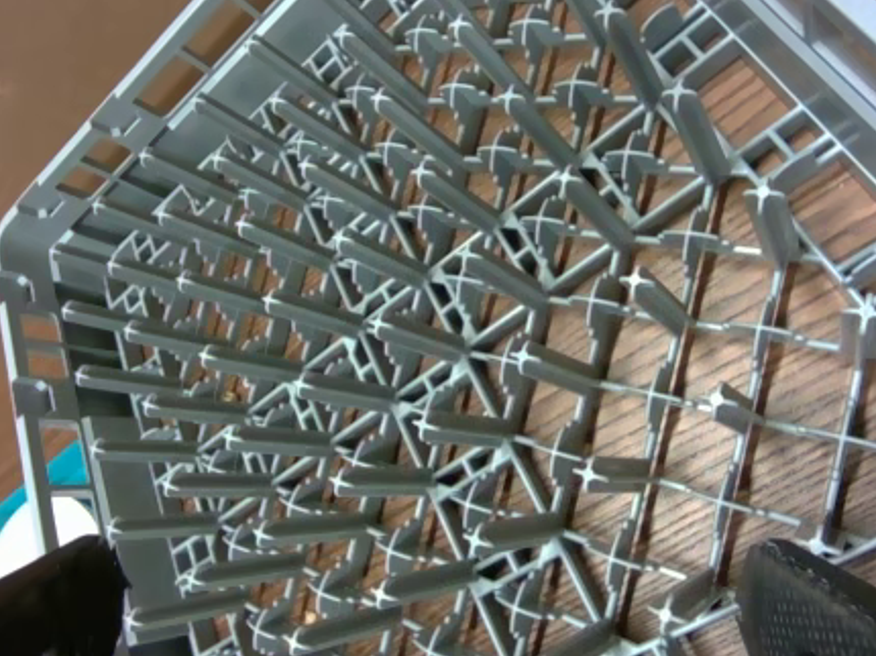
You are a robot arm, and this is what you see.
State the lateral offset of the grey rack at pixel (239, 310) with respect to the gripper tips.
left by 135 mm
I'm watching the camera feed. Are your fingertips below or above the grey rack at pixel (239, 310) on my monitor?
below
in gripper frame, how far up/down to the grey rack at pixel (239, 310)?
down by 106 mm
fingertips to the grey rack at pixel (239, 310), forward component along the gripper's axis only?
~350 mm
